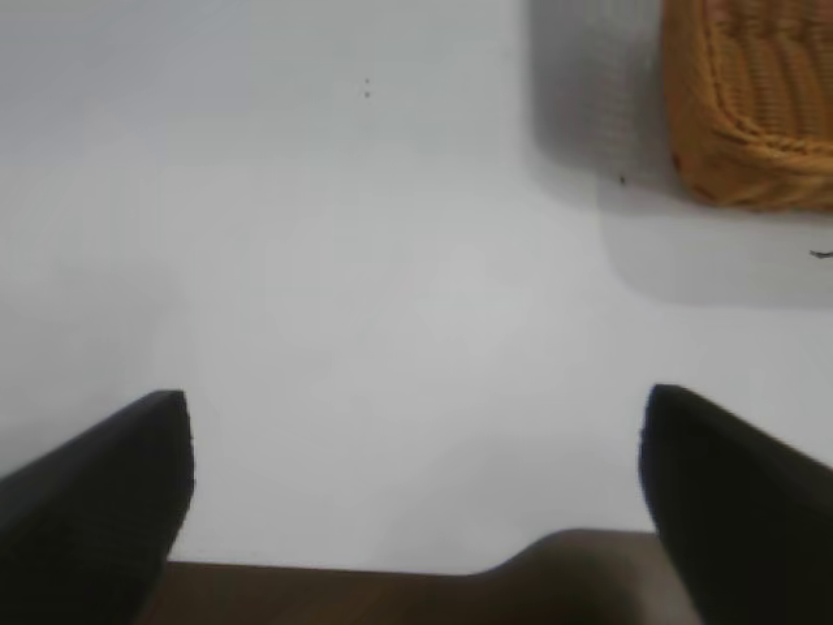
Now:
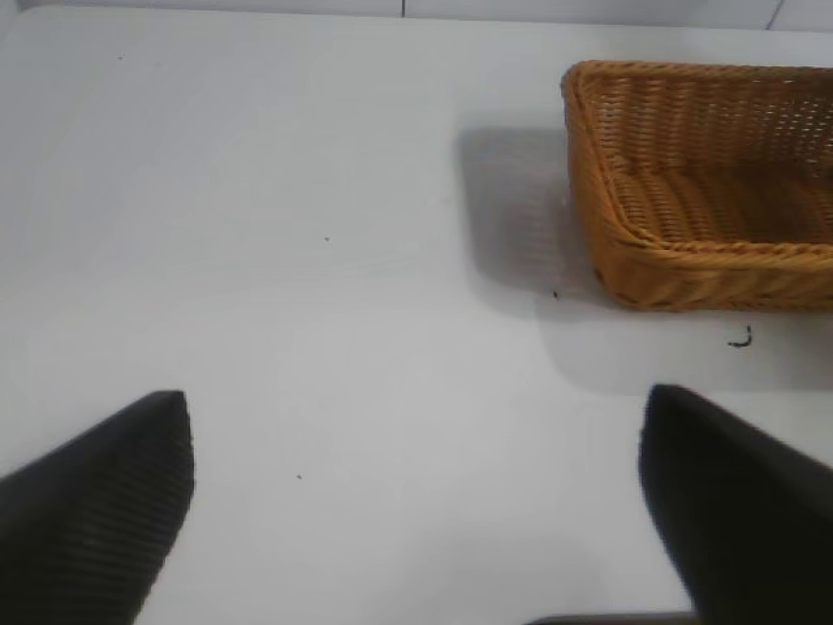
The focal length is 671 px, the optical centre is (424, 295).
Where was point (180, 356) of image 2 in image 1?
[201, 219]
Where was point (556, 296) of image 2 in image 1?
[623, 182]
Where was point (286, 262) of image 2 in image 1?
[321, 117]
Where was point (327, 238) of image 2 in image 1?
[368, 91]
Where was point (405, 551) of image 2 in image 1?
[431, 451]
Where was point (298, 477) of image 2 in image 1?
[324, 364]
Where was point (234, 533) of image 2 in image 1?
[256, 417]
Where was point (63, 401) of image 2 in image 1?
[77, 260]
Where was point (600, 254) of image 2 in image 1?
[686, 142]
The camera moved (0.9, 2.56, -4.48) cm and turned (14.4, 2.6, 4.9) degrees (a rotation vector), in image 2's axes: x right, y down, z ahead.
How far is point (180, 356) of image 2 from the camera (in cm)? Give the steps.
Same point in image 1: (201, 219)
Lens distortion: small
With the camera's turn undone = (201, 219) rotated by (-14.4, -2.6, -4.9) degrees = (166, 410)
Disparity in y = 410 - 356 = 54 px
Pixels from centre = 410 - 295 = 115 px
Depth = (focal length × move down - pixels from centre × move ahead) / disparity = (671 × 2.56 - 115 × (-4.48)) / 54 = (1717.76 - (-515.2)) / 54 = 2232.96 / 54 = 41.4 cm
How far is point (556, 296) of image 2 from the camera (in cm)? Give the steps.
Same point in image 1: (623, 182)
Lens distortion: small
With the camera's turn undone = (623, 182) rotated by (-14.4, -2.6, -4.9) degrees = (585, 337)
Disparity in y = 337 - 296 = 41 px
Pixels from centre = 337 - 295 = 42 px
Depth = (focal length × move down - pixels from centre × move ahead) / disparity = (671 × 2.56 - 42 × (-4.48)) / 41 = (1717.76 - (-188.16)) / 41 = 1905.92 / 41 = 46.5 cm
